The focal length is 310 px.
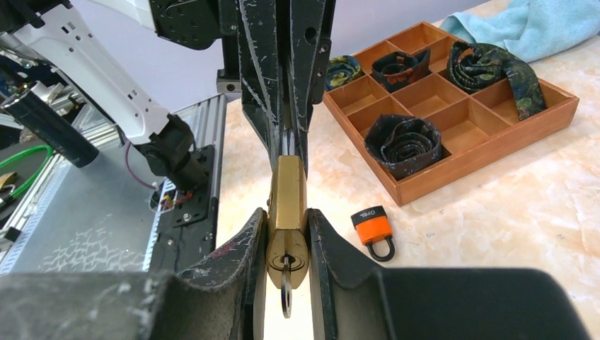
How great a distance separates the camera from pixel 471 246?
1.185 feet

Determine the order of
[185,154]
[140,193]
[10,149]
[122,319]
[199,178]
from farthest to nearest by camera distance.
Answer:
1. [10,149]
2. [140,193]
3. [199,178]
4. [185,154]
5. [122,319]

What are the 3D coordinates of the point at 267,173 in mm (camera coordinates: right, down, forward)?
(-61, 3, 564)

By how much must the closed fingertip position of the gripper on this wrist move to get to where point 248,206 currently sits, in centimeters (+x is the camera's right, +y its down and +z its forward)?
(-8.5, 3.8, 37.8)

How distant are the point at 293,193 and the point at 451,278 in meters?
0.087

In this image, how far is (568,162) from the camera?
38.5cm

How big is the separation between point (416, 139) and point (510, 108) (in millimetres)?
164

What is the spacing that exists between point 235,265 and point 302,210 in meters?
0.042

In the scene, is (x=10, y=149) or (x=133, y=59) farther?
(x=10, y=149)

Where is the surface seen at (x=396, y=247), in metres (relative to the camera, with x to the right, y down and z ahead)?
(0.123, 0.096, 0.391)

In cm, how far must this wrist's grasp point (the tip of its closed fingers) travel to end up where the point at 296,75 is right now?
7.7

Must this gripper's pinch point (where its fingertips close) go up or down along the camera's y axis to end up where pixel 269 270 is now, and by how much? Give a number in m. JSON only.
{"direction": "down", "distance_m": 0.018}

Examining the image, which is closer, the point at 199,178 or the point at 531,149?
the point at 531,149

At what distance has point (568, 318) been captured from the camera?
31 mm

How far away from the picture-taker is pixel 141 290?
0.105 feet

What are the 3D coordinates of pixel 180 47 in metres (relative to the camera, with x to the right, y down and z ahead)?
(-0.286, -0.299, 0.728)

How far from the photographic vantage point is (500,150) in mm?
407

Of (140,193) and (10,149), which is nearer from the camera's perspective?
(140,193)

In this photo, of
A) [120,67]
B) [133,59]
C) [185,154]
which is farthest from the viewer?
[133,59]

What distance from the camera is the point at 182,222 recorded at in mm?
542

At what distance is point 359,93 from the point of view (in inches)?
23.27

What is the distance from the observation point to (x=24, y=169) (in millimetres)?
957

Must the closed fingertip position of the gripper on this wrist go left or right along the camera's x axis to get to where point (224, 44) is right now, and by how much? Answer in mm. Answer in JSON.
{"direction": "left", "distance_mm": 47}

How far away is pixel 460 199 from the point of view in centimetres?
40.3

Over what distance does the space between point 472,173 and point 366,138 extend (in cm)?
15.4

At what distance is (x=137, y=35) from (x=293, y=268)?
77.0cm

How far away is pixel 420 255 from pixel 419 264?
0.012 m
